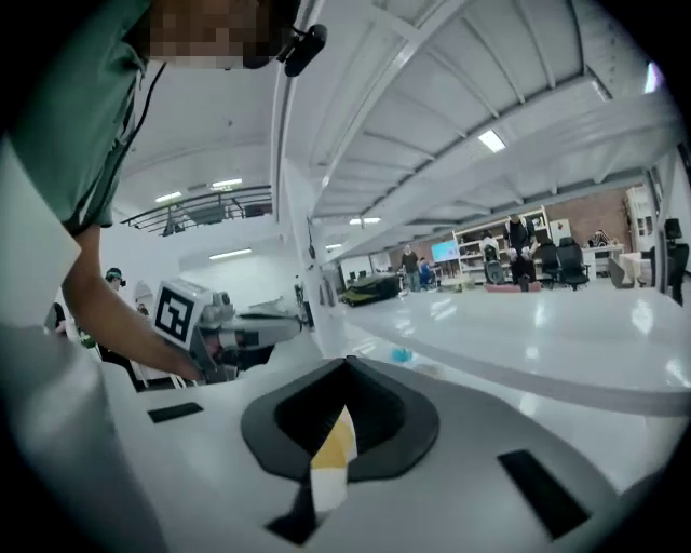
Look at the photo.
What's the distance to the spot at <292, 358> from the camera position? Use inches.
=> About 94.5 in.
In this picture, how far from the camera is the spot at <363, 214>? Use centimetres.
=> About 160.7 cm.
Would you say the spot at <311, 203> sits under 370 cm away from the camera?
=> Yes.
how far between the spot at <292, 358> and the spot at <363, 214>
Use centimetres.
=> About 234.3 cm.
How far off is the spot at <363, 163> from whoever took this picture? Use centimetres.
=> About 78.7 cm.
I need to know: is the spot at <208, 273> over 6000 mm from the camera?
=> No.
